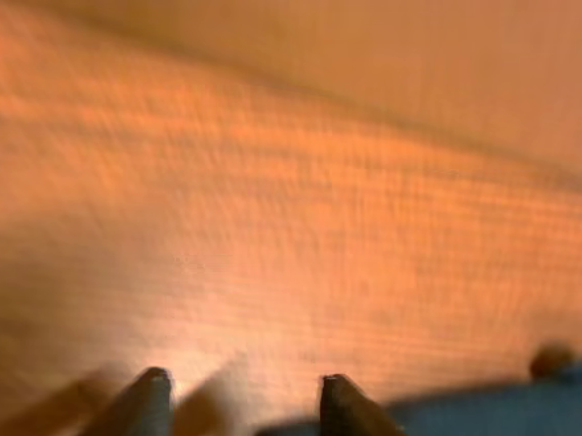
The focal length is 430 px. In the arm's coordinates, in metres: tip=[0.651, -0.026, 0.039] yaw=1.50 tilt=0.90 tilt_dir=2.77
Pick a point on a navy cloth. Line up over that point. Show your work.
Navy cloth: pixel (578, 423)
Spot straight below the gripper: (198, 396)
Offset right in the image ~ 0.159 m
Offset up in the image ~ -0.008 m
Image right, in the arm's axes = (cos(yaw), sin(yaw)) = (cos(1.50), sin(1.50)) = (0.071, 0.997)
Image up, in the arm's axes = (-sin(yaw), cos(yaw)) = (-0.997, 0.071)
Move = offset right * image right + offset up * image up = 0.159 * (0.071, 0.997) + (-0.008) * (-0.997, 0.071) = (0.019, 0.158) m
New position = tip + move = (0.651, -0.026) + (0.019, 0.158) = (0.670, 0.132) m
Distance to move = sqrt(0.019**2 + 0.158**2) = 0.159 m
Lined up before moving (within 0.02 m)? 0.159 >= 0.02, so no
